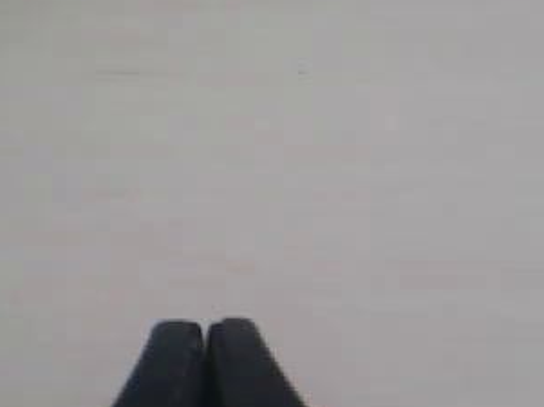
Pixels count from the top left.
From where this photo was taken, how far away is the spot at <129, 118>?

519 mm from the camera.

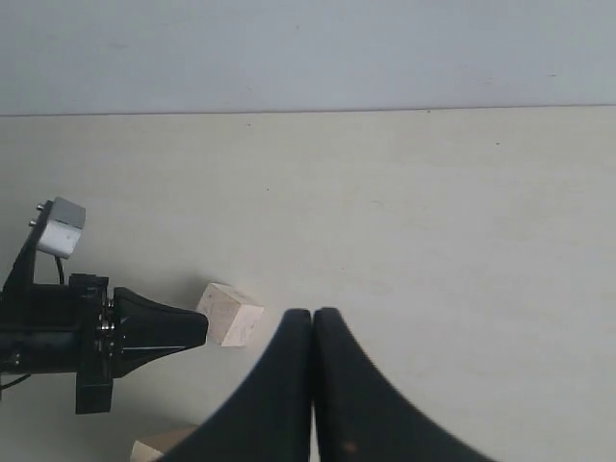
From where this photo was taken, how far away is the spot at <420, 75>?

362 mm from the camera.

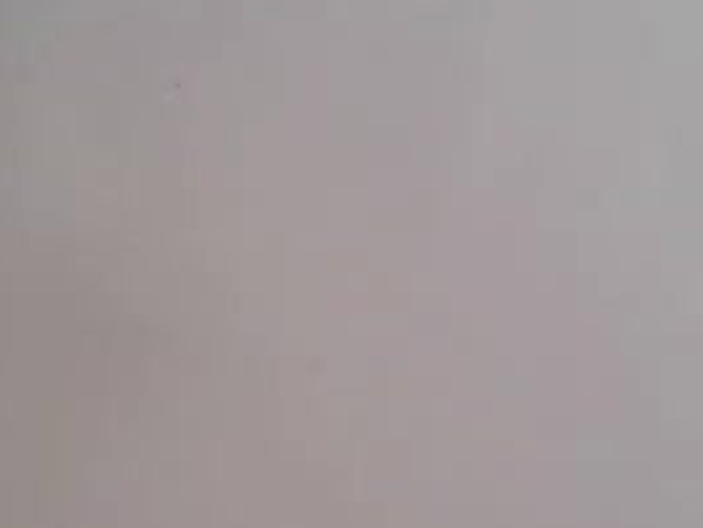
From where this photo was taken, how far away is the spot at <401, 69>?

864 mm from the camera.

